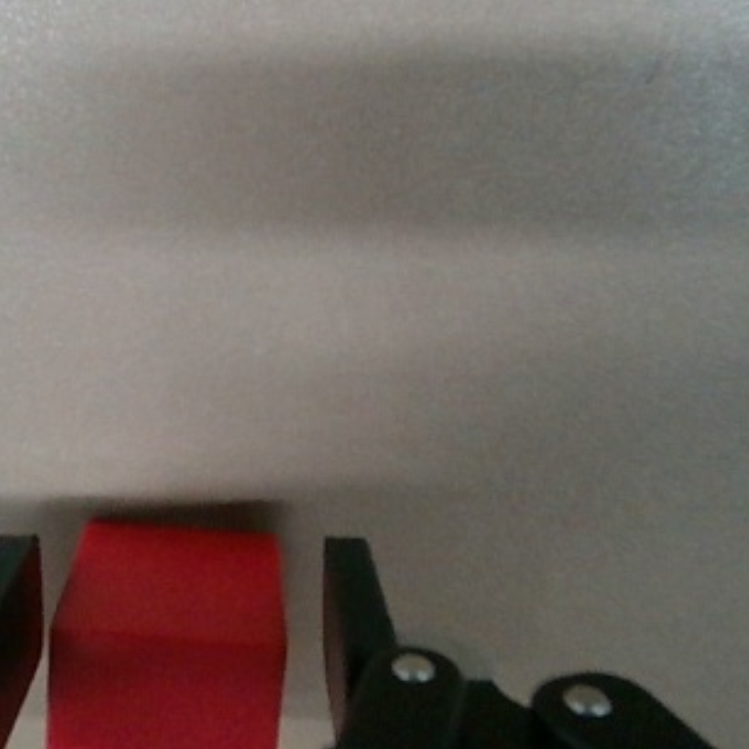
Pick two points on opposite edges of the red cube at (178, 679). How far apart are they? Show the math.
True size ≈ 3.4 cm
Opposite edges: (49, 671), (281, 687)
Size in pixels = √((281 − 49)² + (687 − 671)²) = 233 px
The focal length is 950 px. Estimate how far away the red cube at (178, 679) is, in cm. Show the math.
Depth = focal length × true size / size in pixels = 950 × 3.4 / 233 = 13.9 cm
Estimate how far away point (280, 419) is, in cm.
16.4
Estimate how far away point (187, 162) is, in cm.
15.5
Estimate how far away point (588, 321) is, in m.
0.158
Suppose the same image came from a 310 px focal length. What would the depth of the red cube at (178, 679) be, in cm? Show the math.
Depth = focal length × true size / size in pixels = 310 × 3.4 / 233 = 4.5 cm
